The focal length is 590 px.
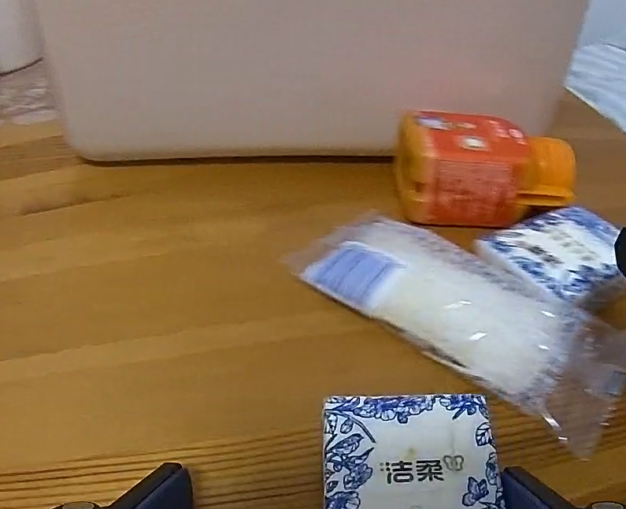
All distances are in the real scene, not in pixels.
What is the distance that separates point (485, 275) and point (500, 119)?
4.30 inches

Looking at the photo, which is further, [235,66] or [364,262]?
[235,66]

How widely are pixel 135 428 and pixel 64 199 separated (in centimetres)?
15.5

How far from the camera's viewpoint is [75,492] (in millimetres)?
157

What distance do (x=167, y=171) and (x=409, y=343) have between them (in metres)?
0.17

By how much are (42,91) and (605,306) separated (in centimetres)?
41.4

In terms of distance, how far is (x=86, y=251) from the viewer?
25.1 cm

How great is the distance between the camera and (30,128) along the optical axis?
14.17 inches

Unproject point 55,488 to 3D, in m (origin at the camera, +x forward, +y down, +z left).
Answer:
(0.158, 0.069, 0.080)

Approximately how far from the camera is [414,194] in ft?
0.85

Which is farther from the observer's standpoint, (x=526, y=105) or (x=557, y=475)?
(x=526, y=105)

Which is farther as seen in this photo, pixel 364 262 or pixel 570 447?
pixel 364 262

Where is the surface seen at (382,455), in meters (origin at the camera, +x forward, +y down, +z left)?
(0.134, 0.048, -0.016)

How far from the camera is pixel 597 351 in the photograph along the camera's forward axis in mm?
196

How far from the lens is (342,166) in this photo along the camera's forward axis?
0.31 m

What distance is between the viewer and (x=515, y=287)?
203 millimetres

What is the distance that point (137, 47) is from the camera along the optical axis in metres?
0.26

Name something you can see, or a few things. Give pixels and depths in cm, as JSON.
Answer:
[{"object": "orange bottle", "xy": [467, 179], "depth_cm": 24.9}, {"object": "blue-and-white tissue pack", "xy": [554, 254], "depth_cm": 22.2}, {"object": "beige plastic bin", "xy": [298, 49], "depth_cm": 26.2}, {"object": "wooden table", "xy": [30, 324], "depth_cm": 21.4}]
